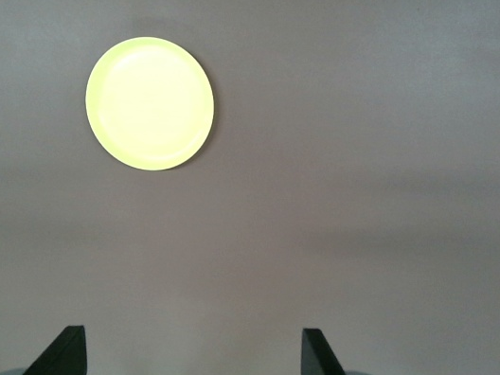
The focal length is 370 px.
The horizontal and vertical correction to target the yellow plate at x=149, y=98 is 9.2 cm to the left and 17.0 cm up.
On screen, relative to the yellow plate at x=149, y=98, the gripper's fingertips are lower.
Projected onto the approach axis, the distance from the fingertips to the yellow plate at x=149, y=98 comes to 39.3 cm.
